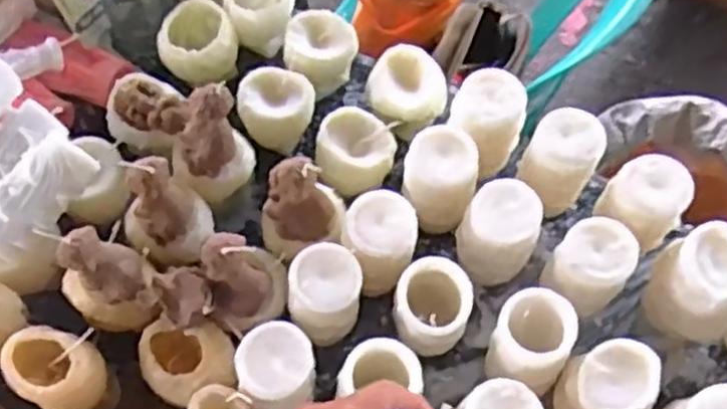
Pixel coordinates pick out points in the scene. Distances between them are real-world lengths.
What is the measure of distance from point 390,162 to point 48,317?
35.0 centimetres

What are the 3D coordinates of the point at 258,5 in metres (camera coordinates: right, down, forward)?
(-0.110, -0.207, 0.822)

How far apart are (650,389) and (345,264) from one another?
0.810 ft

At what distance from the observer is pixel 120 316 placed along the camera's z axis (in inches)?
24.66

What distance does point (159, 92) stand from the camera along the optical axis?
702 mm

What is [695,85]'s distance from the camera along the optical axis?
1.673 m

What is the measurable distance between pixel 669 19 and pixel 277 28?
3.979 feet

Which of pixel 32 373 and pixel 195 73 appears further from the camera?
pixel 195 73

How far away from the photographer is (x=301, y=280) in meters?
0.611

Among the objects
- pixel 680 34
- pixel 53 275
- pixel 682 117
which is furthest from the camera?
pixel 680 34

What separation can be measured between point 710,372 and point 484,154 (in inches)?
10.93

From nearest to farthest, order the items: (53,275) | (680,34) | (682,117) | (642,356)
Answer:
(642,356), (53,275), (682,117), (680,34)

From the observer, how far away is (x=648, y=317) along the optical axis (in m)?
0.695

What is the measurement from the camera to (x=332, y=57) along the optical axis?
2.487 ft

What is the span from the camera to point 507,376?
0.607 metres

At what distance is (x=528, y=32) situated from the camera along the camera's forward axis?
109.6 cm

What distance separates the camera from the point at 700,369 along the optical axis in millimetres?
691

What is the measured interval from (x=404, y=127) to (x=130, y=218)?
0.862 ft

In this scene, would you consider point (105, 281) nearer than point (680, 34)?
Yes

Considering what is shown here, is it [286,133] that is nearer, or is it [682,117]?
[286,133]

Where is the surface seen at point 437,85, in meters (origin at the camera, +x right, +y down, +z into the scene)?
(0.070, -0.112, 0.753)

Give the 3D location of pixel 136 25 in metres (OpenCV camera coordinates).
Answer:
(-0.242, -0.189, 0.829)

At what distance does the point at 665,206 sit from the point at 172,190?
0.406 m
